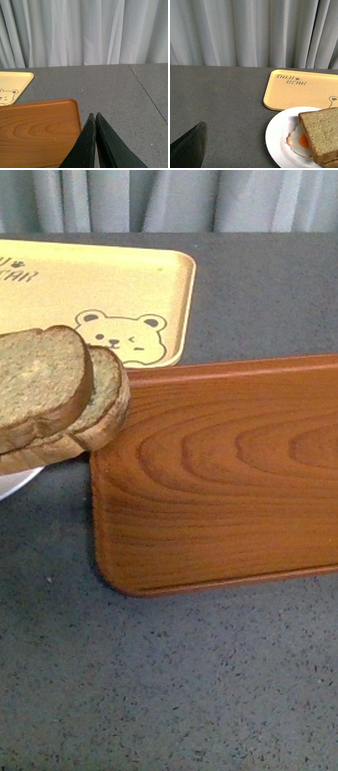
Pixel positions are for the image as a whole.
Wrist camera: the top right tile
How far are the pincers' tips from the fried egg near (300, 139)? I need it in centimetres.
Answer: 30.6
